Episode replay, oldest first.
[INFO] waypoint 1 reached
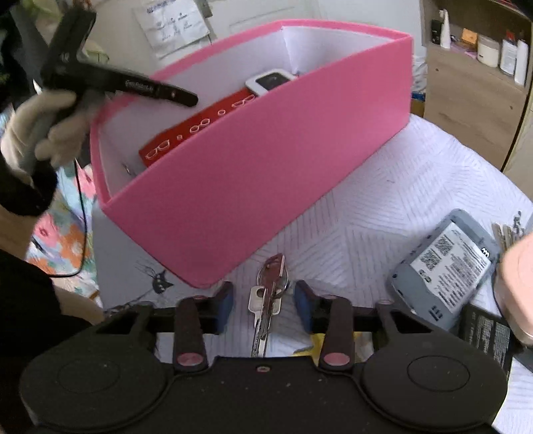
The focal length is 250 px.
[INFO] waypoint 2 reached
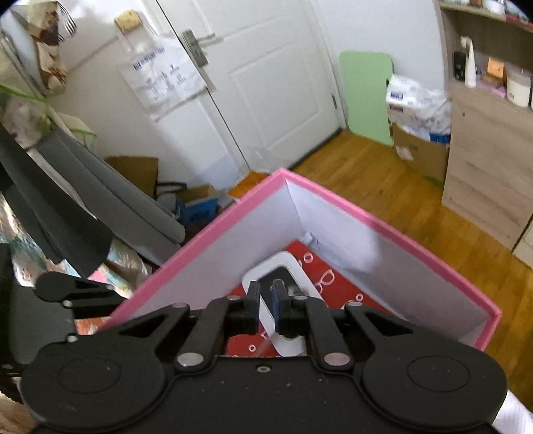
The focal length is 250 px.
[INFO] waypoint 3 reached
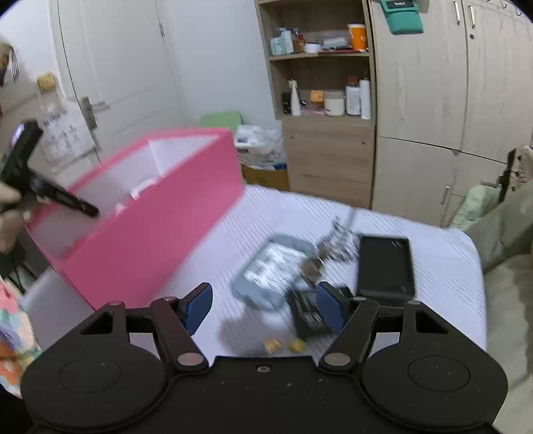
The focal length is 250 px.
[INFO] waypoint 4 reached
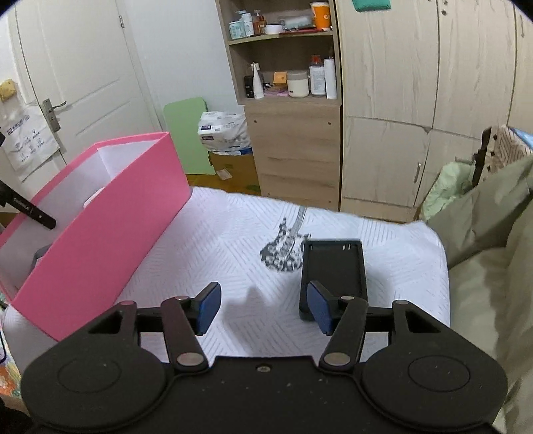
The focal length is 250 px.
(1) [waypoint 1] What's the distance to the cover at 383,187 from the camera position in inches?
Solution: 8 inches
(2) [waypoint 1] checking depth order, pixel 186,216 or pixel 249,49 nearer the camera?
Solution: pixel 186,216
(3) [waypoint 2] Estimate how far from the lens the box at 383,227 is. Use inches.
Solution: 6 inches
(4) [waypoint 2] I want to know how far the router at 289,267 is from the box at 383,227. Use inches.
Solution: 4 inches
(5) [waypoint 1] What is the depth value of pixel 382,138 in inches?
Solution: 8 inches
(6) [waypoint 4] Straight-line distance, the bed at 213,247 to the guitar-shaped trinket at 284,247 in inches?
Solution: 3 inches
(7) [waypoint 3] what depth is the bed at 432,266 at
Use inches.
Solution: 9 inches
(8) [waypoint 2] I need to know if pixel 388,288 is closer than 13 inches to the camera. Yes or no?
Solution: yes
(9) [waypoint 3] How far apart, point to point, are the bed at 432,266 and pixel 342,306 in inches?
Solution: 8 inches
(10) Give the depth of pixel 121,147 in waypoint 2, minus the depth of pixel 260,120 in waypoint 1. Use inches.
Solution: 31 inches
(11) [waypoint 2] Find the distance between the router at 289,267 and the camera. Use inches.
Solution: 9 inches
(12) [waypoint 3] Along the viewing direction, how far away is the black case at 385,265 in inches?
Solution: 9 inches
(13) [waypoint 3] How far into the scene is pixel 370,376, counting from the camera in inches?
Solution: 2 inches
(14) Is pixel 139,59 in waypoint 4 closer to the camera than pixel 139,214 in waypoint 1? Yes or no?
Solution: no
